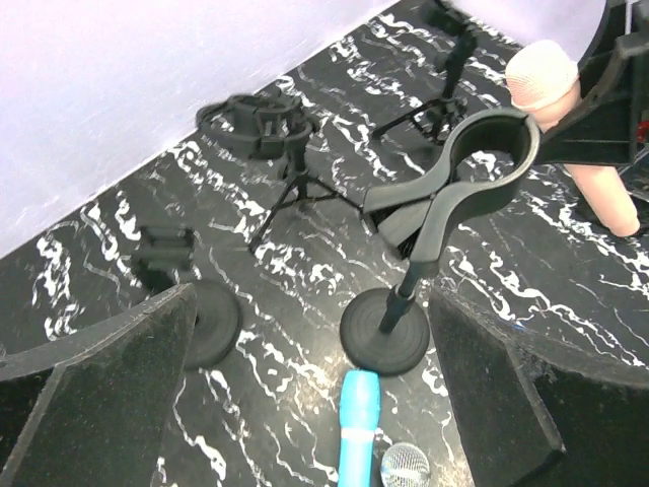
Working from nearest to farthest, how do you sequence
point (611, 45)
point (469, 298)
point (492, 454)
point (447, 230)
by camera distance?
point (492, 454) < point (447, 230) < point (611, 45) < point (469, 298)

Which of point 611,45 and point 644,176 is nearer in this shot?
point 611,45

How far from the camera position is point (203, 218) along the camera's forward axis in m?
0.575

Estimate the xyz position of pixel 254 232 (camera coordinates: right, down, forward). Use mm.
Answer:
(-89, -20, 564)

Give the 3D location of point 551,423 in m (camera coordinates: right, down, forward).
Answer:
(0.044, 0.033, 0.073)

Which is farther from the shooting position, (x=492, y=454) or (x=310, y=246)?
(x=310, y=246)

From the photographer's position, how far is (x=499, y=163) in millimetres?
607

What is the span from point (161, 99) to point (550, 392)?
61.4cm

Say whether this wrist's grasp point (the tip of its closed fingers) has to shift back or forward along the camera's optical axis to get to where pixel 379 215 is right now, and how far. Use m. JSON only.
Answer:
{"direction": "forward", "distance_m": 0.068}

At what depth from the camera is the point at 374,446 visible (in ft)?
1.450

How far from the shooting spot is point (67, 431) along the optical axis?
0.074 metres

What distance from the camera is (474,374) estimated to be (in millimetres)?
108

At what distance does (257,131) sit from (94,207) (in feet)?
1.308

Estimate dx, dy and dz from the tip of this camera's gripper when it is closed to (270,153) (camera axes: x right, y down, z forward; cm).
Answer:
(-3.6, -9.4, 17.3)

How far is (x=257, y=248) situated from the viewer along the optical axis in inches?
21.76

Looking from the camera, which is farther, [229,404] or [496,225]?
[496,225]

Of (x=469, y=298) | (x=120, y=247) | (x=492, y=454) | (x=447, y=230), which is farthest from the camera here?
(x=120, y=247)

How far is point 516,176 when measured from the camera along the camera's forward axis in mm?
194

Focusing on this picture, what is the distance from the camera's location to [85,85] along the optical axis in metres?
0.484

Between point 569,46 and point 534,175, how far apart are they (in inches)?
10.98

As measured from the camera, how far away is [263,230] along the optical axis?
54.6 cm

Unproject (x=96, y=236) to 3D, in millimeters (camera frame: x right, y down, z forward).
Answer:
(-316, -14, 566)

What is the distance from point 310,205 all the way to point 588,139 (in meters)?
0.351

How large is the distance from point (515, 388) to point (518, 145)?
167 mm

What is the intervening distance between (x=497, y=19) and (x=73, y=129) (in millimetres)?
752

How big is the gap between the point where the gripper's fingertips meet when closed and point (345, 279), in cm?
38.3

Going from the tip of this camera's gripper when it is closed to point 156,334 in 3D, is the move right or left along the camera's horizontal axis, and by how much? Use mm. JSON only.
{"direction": "left", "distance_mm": 44}
